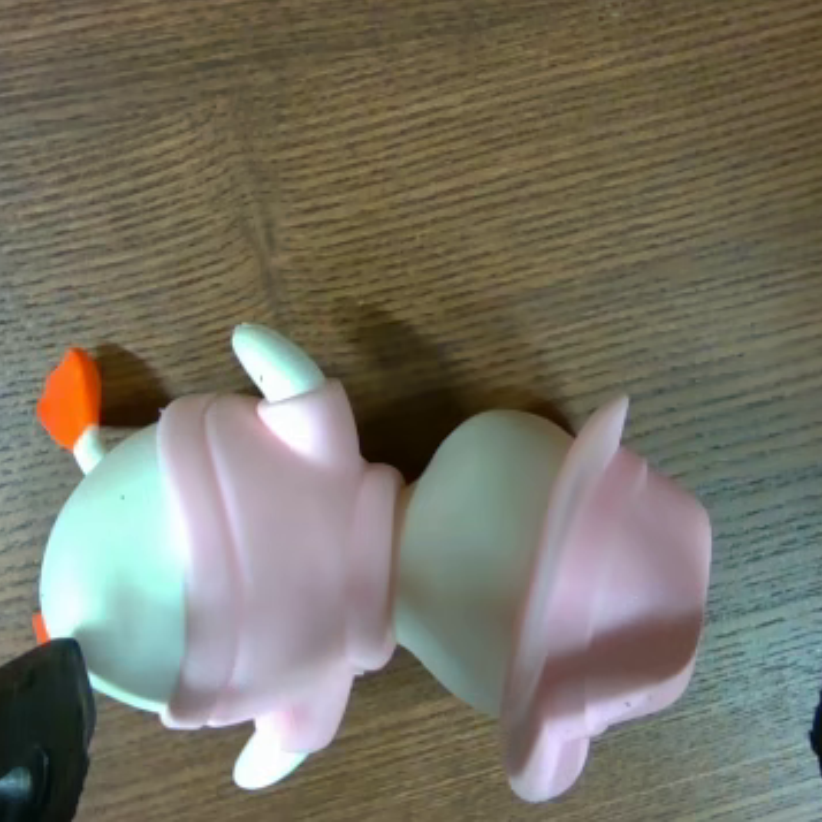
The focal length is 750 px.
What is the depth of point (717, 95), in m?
0.152
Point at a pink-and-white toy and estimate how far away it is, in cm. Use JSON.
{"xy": [252, 558], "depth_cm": 10.8}
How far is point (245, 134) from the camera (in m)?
0.141
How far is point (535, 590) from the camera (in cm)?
10.3
